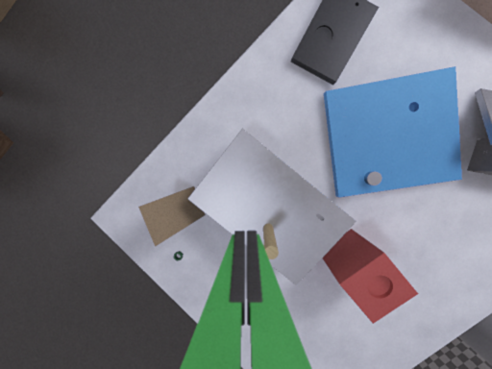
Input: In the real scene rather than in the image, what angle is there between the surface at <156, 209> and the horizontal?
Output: 69 degrees
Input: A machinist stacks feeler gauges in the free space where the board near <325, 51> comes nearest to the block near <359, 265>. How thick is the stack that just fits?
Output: 0.206 meters
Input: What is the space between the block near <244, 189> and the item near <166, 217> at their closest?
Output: 0.007 meters
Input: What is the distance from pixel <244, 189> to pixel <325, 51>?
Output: 0.209 meters
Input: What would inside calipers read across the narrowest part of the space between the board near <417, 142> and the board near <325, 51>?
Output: 0.008 meters
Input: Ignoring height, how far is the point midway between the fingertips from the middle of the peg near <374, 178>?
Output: 0.163 meters
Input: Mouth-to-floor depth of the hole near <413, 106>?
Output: 0.007 meters
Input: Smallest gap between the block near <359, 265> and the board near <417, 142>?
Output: 0.051 meters
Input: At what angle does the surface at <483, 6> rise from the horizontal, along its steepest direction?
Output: 90 degrees
